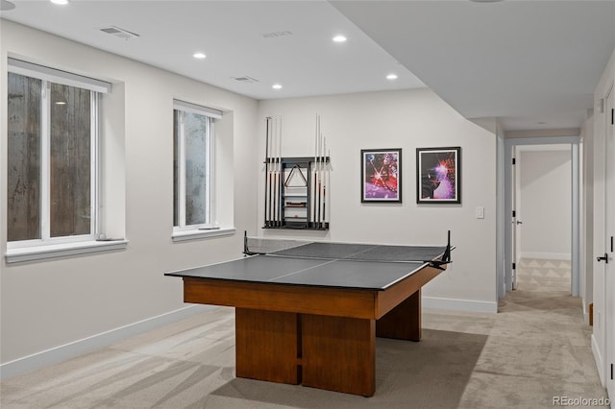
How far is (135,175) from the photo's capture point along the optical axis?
4852mm

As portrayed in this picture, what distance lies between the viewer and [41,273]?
3969 millimetres

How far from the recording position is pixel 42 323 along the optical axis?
3975mm

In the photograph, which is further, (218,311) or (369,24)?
(218,311)

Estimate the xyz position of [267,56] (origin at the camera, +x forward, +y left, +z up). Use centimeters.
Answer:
(464, 34, 125)

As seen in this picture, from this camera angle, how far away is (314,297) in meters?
3.02

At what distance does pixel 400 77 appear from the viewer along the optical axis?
5477 millimetres

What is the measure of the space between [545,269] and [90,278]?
732cm

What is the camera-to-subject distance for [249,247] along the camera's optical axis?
516 cm

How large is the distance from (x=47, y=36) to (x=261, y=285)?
2.51 m

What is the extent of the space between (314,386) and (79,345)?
1965 millimetres

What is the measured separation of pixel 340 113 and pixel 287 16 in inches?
115

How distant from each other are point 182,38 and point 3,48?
1202 millimetres

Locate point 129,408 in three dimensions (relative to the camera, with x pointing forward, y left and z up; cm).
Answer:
(318, 103, -118)

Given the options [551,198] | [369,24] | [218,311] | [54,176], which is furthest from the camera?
[551,198]

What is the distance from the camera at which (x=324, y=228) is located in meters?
6.51

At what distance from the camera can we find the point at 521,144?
6.92 meters

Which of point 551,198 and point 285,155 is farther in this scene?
point 551,198

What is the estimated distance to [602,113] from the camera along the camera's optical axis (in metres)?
3.79

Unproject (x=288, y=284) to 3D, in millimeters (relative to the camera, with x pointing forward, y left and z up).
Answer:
(3027, 103, -442)

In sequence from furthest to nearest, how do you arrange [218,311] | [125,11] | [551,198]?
[551,198] > [218,311] > [125,11]

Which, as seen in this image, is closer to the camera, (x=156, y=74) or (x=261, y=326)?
(x=261, y=326)

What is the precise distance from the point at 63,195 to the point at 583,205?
16.4ft
